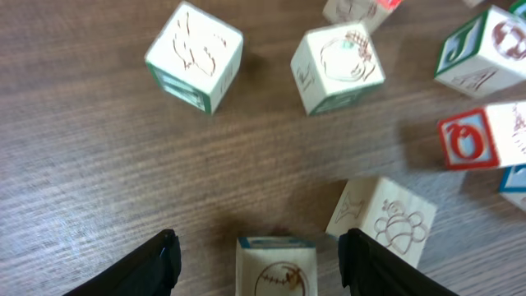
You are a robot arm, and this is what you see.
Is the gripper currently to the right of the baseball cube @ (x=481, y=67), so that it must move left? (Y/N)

N

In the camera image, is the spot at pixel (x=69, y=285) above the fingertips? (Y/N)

N

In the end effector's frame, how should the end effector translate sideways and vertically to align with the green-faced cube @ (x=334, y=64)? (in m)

right by 0.032, then up by 0.054

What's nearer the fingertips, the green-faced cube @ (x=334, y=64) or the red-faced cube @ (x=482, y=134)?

green-faced cube

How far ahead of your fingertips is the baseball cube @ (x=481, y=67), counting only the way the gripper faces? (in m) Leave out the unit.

0.069

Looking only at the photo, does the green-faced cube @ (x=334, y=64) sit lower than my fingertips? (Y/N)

N

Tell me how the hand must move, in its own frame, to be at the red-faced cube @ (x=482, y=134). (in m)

right by 0.106, then up by 0.023, then forward by 0.046

